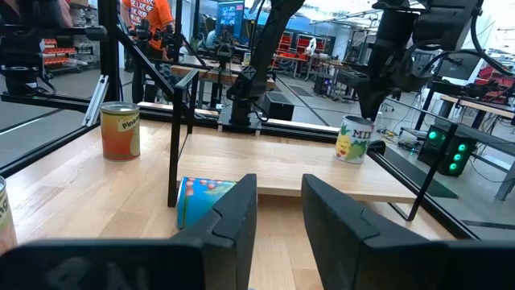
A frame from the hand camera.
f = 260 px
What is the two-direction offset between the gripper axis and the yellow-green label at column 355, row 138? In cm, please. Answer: right 17.9 centimeters, down 11.3 centimeters
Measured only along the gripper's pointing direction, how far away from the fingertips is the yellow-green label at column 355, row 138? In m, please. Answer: 0.396 meters
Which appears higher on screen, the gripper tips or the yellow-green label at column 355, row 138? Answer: the yellow-green label at column 355, row 138
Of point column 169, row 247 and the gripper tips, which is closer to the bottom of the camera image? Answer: point column 169, row 247
